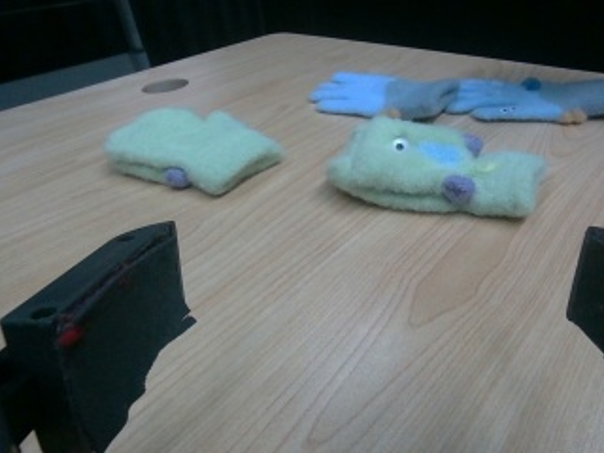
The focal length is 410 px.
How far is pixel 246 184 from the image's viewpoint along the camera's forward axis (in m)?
0.26

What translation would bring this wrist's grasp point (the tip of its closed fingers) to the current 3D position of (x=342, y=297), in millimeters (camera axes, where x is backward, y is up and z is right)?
(-64, -23, -2)

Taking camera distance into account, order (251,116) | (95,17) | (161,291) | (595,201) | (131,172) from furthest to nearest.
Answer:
(95,17)
(251,116)
(131,172)
(595,201)
(161,291)

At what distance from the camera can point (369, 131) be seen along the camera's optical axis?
240mm

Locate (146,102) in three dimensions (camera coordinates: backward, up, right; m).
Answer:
(-0.419, 0.122, -0.153)

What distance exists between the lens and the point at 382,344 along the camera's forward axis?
0.15 meters

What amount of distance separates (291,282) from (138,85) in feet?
1.25

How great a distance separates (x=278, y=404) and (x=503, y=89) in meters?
0.31

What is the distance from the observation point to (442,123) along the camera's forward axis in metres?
0.31

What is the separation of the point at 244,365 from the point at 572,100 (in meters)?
0.30

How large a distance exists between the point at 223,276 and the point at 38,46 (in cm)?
168.7

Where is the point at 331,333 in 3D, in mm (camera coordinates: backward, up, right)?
(-161, -42, 12)

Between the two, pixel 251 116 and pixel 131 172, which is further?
pixel 251 116

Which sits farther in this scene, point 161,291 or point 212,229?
point 212,229

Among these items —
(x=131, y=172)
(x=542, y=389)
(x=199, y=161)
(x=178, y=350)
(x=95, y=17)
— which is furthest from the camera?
(x=95, y=17)

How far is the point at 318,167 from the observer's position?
0.27 m

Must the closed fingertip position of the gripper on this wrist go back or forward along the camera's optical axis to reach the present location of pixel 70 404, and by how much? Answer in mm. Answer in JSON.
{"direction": "back", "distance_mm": 52}

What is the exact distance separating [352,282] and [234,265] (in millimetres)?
58

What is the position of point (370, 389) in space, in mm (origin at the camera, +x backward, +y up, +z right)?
(-139, -56, 24)

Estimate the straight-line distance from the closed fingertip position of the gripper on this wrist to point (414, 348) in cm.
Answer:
5.8

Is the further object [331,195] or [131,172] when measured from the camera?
[131,172]

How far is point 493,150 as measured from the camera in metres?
0.27

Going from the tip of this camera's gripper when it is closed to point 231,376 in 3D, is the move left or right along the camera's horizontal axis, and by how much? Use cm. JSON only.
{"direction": "left", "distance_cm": 4.5}

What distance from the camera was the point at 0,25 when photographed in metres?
1.40

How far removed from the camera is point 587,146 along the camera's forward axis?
258mm

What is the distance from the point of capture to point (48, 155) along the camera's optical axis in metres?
0.34

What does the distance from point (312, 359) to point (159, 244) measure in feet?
0.29
